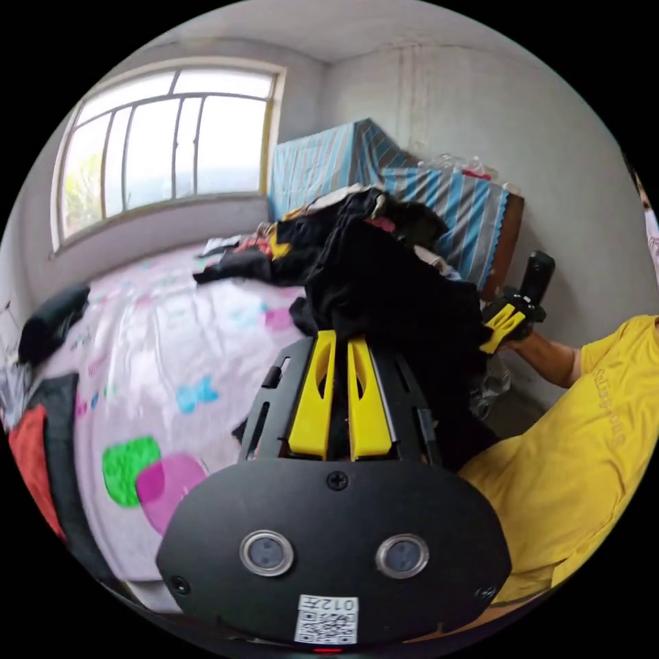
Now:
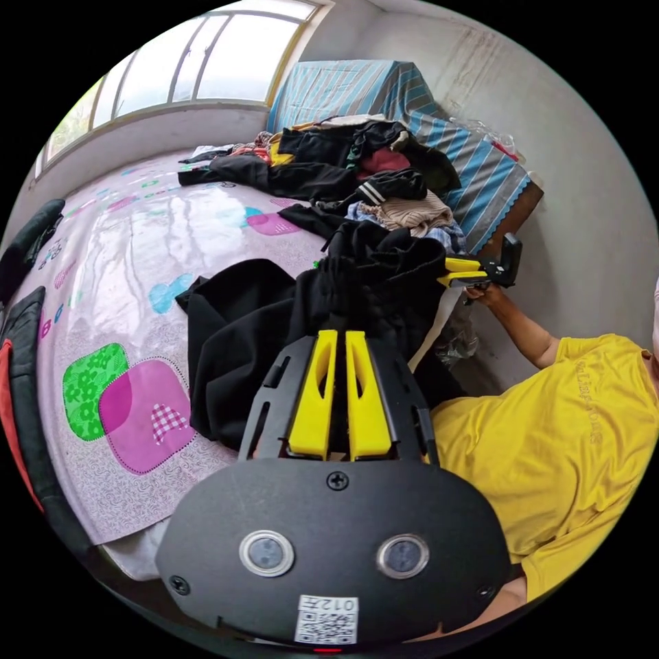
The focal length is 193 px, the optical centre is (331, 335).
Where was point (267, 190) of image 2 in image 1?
[273, 282]
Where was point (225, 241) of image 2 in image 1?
[242, 341]
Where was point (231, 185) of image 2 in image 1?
[242, 280]
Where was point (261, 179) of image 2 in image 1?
[266, 274]
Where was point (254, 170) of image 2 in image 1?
[258, 265]
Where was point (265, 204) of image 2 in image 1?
[274, 298]
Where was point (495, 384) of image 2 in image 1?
[540, 408]
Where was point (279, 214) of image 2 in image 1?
[287, 306]
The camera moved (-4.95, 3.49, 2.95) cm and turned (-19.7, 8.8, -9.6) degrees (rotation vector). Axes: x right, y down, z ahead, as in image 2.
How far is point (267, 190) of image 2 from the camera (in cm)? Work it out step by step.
Match in image 1: (273, 282)
Lens distortion: too large to triangulate
Depth by eye ≈ 63.5 cm
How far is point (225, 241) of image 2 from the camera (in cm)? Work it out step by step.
Match in image 1: (242, 341)
Lens distortion: too large to triangulate
Depth by eye ≈ 40.1 cm
